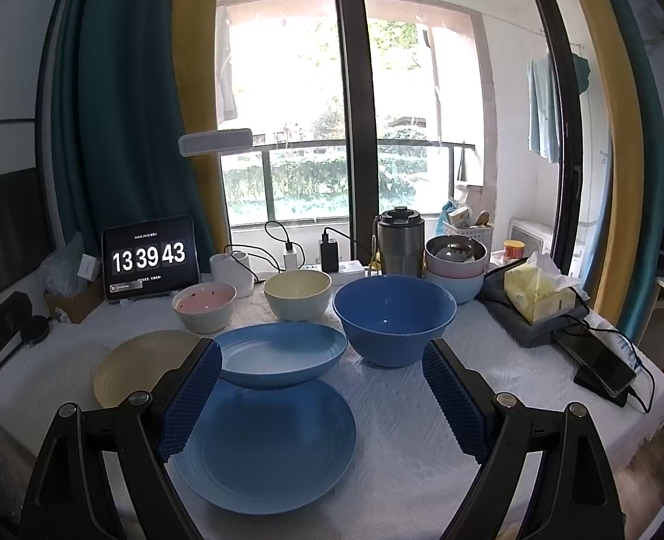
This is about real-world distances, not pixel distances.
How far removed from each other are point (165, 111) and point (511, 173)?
248.1 centimetres

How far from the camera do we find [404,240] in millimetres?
472

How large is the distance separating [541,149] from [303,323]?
1.891 metres

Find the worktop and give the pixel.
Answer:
(417, 421)

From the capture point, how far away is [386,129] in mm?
1985

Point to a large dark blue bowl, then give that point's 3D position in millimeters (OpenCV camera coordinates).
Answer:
[394, 318], at (97, 75, 429)

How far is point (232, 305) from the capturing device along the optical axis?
0.447m

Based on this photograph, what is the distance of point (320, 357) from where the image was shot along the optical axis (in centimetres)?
38.6

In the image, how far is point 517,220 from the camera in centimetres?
207.7

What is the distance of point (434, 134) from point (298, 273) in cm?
206.2

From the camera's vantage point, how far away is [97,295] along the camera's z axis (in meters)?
0.490

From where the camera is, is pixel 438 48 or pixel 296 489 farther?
pixel 438 48

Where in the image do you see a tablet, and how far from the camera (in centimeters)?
(150, 260), 54.8 centimeters

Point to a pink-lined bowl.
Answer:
(205, 306)

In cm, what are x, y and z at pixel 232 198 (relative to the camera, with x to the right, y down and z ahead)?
(-77.7, -55.3, 206.3)

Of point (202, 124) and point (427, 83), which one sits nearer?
point (202, 124)

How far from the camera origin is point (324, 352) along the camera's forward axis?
0.390 metres

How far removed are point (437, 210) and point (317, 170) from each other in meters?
1.080

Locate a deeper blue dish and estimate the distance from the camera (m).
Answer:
[279, 359], 0.387 m

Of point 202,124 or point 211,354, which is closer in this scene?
point 211,354

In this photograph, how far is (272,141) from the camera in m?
1.879

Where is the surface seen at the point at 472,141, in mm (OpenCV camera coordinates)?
(1186, -1057, 1985)

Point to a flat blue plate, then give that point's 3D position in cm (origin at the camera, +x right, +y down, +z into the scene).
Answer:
(265, 449), at (-6.6, 18.3, 24.1)
